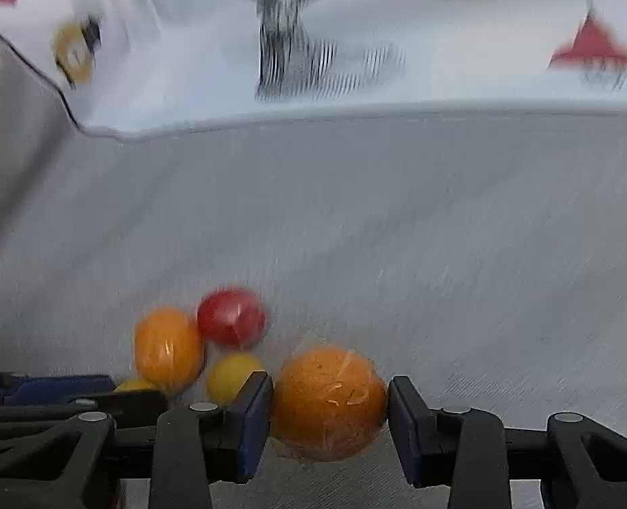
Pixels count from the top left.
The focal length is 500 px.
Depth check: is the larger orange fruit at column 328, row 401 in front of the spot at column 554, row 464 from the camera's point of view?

No.

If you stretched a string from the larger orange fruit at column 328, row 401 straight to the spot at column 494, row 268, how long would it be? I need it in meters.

About 0.143 meters.

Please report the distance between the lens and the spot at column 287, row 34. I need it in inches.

About 15.7 inches.

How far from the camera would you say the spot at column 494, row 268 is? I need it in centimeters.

About 23.7 centimeters.

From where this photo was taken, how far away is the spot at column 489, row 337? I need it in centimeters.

About 21.6 centimeters.

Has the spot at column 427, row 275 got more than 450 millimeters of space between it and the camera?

No.

